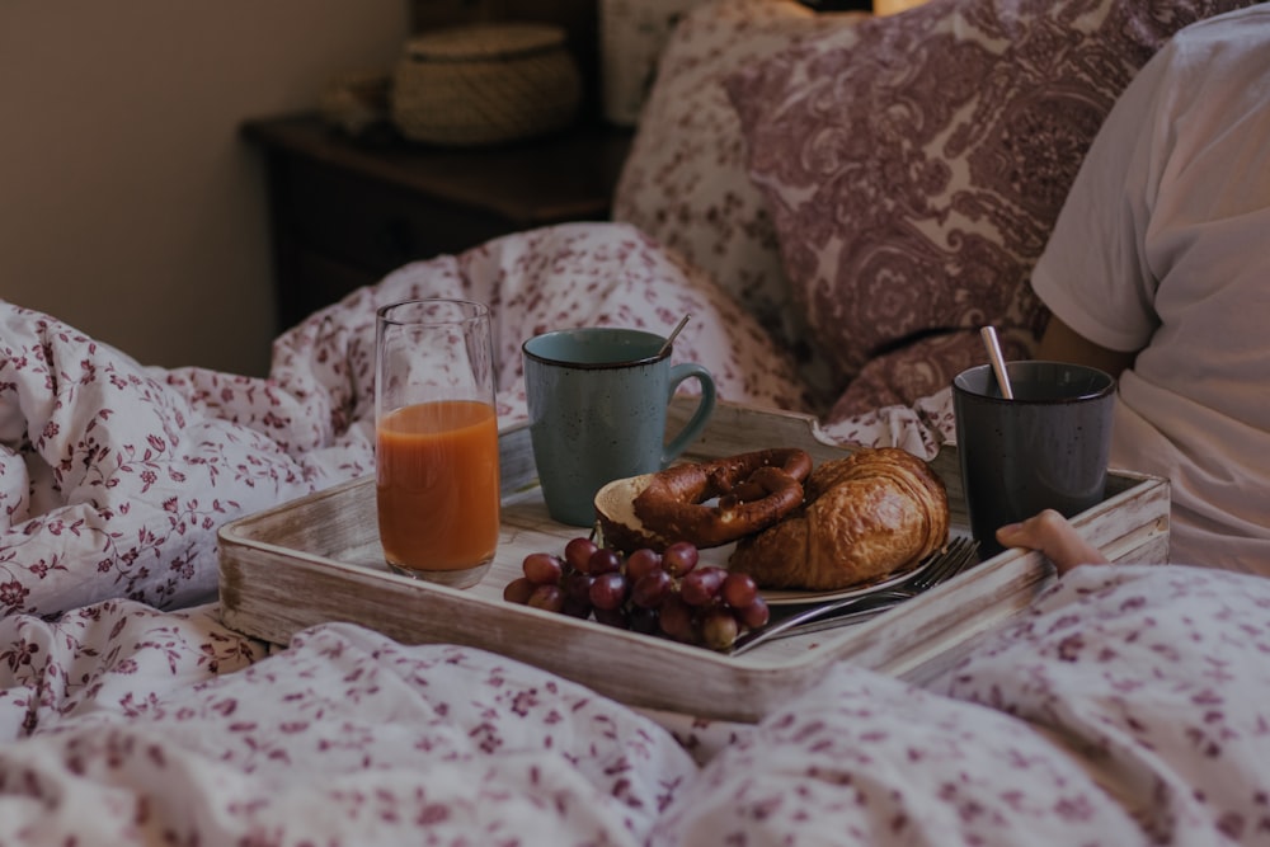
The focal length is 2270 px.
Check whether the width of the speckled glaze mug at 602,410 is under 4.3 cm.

No.

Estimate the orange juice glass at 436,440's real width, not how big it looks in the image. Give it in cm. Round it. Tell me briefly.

Looks like 6 cm.

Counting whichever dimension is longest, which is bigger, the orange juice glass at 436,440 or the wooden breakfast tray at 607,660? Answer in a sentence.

The wooden breakfast tray wins.

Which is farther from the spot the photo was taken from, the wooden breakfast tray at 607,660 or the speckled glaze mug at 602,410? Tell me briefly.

The speckled glaze mug, I'd say.

